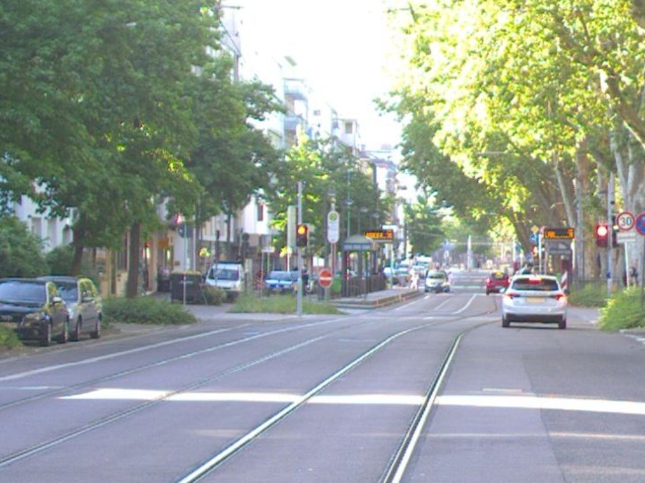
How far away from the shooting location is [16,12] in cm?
6083

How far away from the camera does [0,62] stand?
213 feet

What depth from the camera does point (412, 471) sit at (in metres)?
23.1

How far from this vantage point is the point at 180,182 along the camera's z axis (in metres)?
79.6

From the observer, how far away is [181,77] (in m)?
76.5
